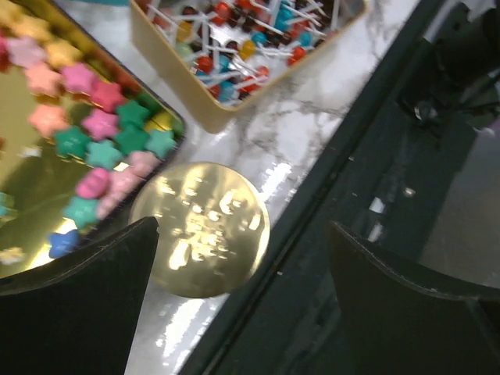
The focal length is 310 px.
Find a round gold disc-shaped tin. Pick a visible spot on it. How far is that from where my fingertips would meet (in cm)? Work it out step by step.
Where the fingertips would meet: at (238, 229), depth ≈ 14.9 cm
Round gold disc-shaped tin: at (208, 211), depth ≈ 18.4 cm
Ahead = object depth − fingertip depth = 18.4 − 14.9 = 3.5 cm
Right of the fingertips ≈ -2.0 cm
Down from the fingertips ≈ -0.7 cm
Distance = √(ahead² + right² + down²) = √(3.5² + (-2.0)² + (-0.7)²) = 4.1 cm
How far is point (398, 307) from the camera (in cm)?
7.8
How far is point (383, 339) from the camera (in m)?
0.087
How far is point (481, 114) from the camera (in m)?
0.385
